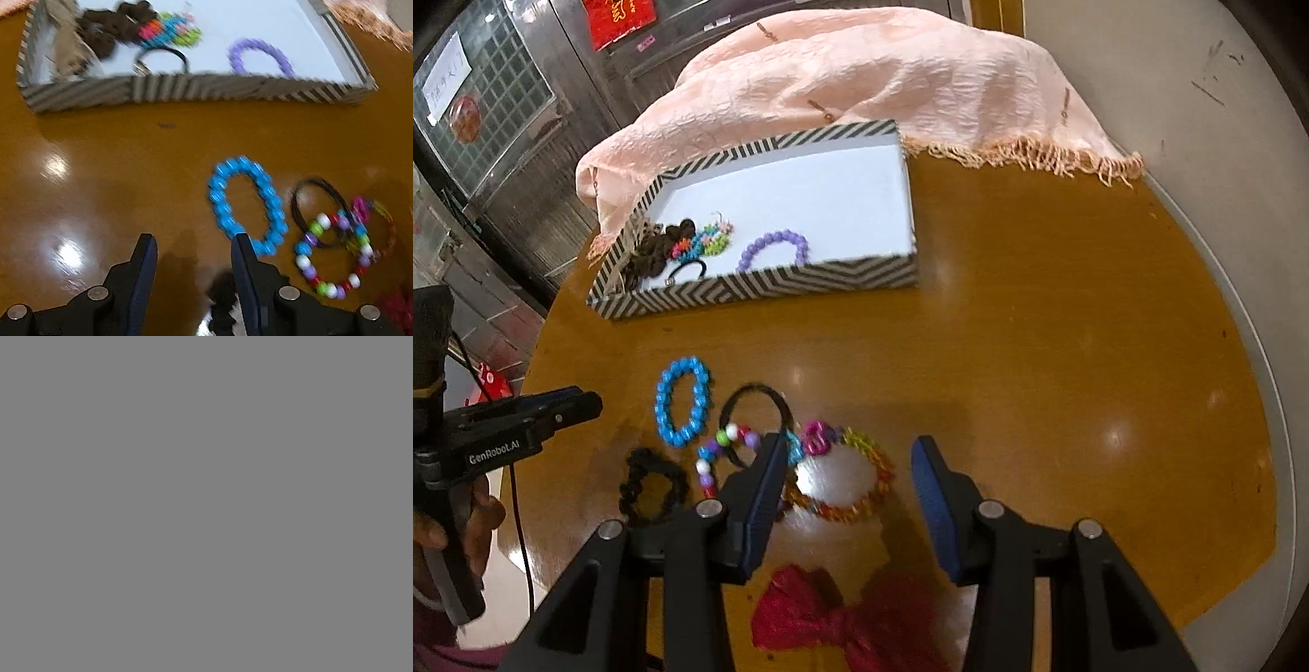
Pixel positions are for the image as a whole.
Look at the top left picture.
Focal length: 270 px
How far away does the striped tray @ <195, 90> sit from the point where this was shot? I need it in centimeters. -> 19.8 cm
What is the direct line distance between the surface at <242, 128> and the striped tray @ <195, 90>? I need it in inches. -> 1.9 in
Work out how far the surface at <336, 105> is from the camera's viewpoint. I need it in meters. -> 0.263 m
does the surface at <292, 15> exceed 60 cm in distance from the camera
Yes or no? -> No
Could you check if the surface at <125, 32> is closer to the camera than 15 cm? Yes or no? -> No
